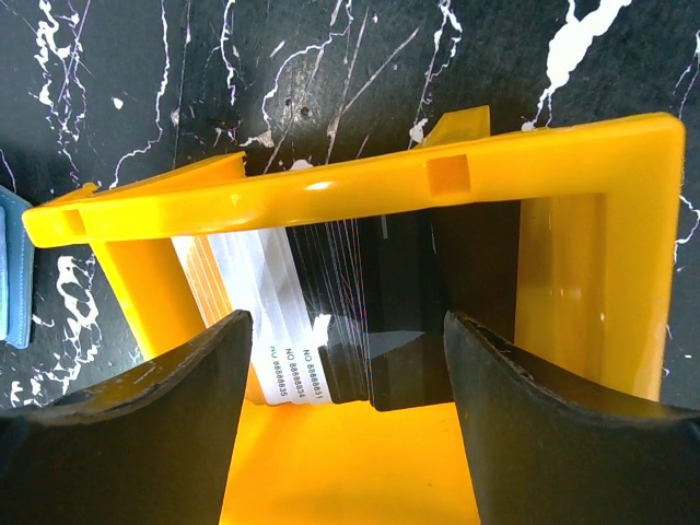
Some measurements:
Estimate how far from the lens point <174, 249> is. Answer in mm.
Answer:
The camera is 164 millimetres from point <174, 249>.
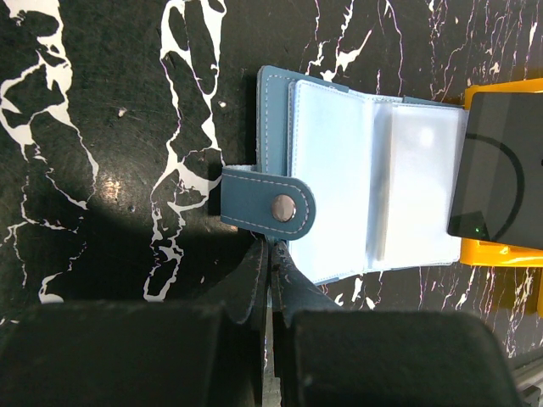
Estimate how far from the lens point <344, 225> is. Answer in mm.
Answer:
The camera is 172 millimetres from point <344, 225>.
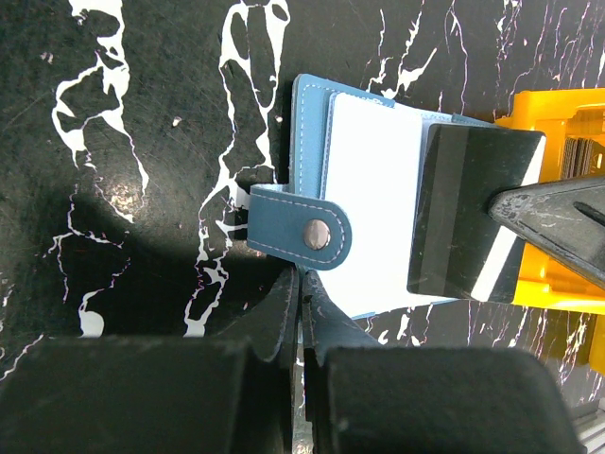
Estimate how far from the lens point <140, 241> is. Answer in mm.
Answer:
The camera is 115 millimetres from point <140, 241>.
